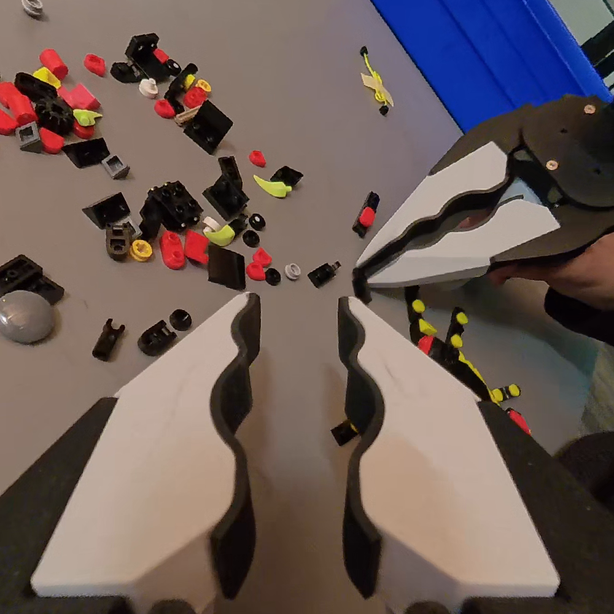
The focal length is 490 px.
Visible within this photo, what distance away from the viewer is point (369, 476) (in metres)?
0.077

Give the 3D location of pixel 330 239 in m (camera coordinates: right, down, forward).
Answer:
(0.013, -0.035, 0.276)

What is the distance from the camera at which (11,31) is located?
20.4 cm

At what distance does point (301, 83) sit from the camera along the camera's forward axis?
1.127 ft

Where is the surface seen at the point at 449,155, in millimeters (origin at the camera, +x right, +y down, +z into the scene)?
(79, -82, 282)

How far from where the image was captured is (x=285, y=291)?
232mm

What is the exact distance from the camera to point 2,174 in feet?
0.560

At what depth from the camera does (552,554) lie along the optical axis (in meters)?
0.065

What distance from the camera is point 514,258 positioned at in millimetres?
254

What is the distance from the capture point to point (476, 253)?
0.845 ft

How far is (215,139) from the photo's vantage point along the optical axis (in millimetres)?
245

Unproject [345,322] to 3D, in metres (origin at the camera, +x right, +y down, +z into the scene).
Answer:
(0.010, 0.005, 0.129)
